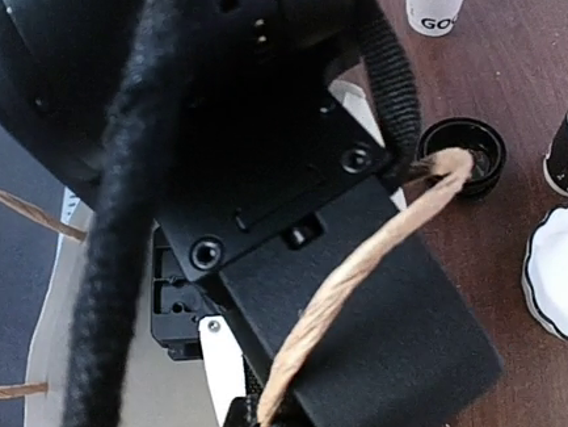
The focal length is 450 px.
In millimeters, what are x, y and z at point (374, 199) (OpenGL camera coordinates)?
(18, 3, -88)

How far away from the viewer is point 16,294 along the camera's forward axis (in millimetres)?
456

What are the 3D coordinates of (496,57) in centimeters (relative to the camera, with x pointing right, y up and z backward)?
(26.7, 18.9, -48.8)

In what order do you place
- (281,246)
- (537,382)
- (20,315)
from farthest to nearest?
(20,315) > (537,382) > (281,246)

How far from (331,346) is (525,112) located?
1.597ft

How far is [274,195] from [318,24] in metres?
0.036

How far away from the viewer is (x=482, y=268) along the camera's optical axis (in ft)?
1.330

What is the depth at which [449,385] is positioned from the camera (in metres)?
0.072

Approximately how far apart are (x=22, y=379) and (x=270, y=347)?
0.476 m

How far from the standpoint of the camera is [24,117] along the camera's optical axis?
6.6 cm

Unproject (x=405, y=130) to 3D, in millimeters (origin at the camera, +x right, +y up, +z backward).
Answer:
(27, 18, -96)

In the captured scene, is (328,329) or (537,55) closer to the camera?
(328,329)

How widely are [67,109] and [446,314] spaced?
0.249ft

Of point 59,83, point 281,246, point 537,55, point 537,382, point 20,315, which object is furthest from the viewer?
point 537,55

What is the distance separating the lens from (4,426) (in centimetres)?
39.9

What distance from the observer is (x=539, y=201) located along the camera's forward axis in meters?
0.419

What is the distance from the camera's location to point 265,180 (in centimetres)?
9.3

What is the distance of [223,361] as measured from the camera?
0.614ft

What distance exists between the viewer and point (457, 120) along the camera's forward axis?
0.434m

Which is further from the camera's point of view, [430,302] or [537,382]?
[537,382]

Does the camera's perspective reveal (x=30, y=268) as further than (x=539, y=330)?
Yes

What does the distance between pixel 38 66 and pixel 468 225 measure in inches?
16.81
